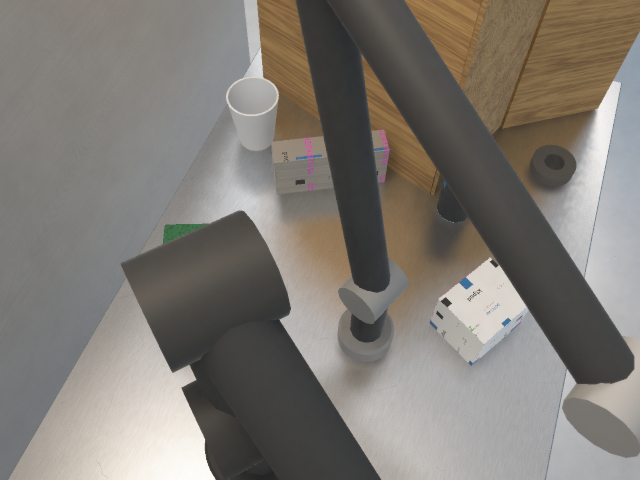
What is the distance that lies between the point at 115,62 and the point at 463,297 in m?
0.598

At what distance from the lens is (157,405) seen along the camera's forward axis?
2.937 feet

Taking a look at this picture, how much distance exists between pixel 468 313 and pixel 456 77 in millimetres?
302

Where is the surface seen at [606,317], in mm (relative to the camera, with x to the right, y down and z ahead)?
(199, 54, 471)

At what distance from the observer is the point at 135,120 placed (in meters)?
1.097

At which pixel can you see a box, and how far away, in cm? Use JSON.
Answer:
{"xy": [478, 311], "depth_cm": 88.2}

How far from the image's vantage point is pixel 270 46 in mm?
1100

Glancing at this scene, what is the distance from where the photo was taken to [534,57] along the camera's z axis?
1.004 meters

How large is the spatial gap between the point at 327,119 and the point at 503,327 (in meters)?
0.423

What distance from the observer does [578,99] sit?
1126 mm

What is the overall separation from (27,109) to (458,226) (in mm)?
626

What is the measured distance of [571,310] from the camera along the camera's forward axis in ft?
1.518

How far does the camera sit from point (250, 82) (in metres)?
1.067

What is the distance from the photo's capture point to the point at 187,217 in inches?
41.15

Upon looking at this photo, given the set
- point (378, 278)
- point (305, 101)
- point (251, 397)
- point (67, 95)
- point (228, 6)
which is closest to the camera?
point (251, 397)

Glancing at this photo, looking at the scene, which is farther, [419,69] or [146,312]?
[146,312]

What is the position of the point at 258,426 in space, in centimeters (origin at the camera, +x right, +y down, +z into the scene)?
(-5.5, 16.7, 60.5)

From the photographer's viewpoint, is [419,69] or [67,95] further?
[67,95]
